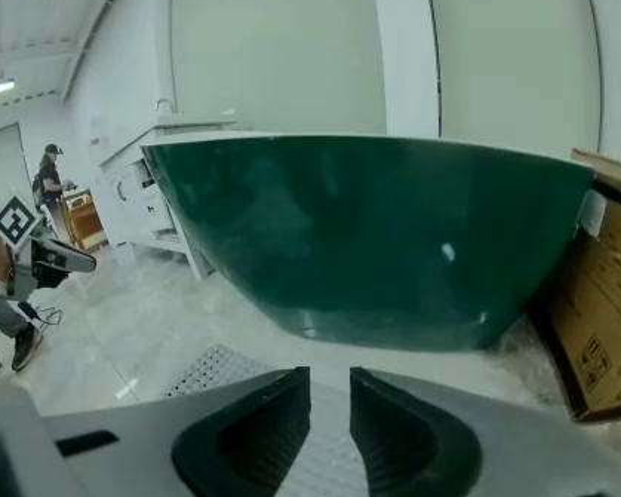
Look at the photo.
Input: Who is nearer to the camera, the mat at [206, 370] or the surface at [237, 95]?
Output: the mat at [206, 370]
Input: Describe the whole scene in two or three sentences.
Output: A large, glossy green tub stands on a pale, shiny floor in a bright room, with a white cabinet behind it on the left and a cardboard box on the right. A light textured mat lies on the floor in front of the tub. A person in dark clothes and a cap stands in the background on the left.
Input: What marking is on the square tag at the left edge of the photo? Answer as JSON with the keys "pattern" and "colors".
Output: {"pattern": "blocky square code", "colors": ["black", "white"]}
Input: How far is it from the surface at [400, 316] over to the mat at [206, 370]?
Output: 22.8 inches
Input: Now determine: the surface at [180, 279] or the surface at [400, 316], which is farther from the camera?
Output: the surface at [180, 279]
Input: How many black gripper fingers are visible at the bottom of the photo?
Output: Two
